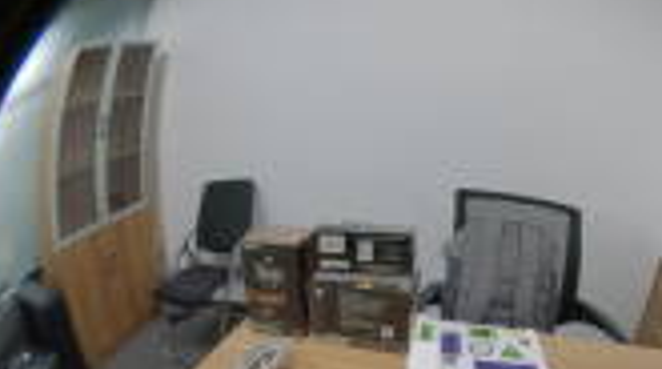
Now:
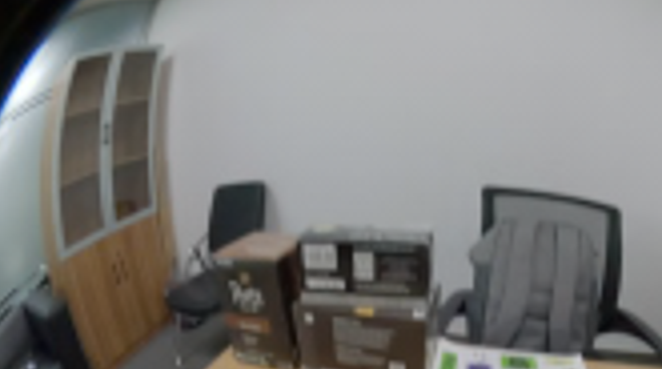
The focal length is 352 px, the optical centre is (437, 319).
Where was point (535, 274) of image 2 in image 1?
[501, 267]
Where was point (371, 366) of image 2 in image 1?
[367, 330]
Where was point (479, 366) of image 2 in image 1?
[450, 334]
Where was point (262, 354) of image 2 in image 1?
[277, 324]
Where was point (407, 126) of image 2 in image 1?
[388, 131]
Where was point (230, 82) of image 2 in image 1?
[223, 82]
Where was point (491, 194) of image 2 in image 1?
[463, 196]
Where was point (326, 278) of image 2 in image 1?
[336, 260]
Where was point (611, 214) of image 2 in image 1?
[572, 214]
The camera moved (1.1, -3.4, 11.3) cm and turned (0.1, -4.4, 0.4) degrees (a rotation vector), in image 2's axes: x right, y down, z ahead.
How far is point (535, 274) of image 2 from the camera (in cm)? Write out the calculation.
In image 1: (501, 267)
Lens distortion: small
Corrected for the turn = (501, 267) rotated by (-0.1, 4.4, -0.4) degrees = (529, 266)
Parallax in y = 266 - 274 = -8 px, too small to triangulate
Depth ≈ 79.2 cm
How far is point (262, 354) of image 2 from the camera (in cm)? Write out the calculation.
In image 1: (277, 324)
Lens distortion: too large to triangulate
Depth ≈ 38.3 cm
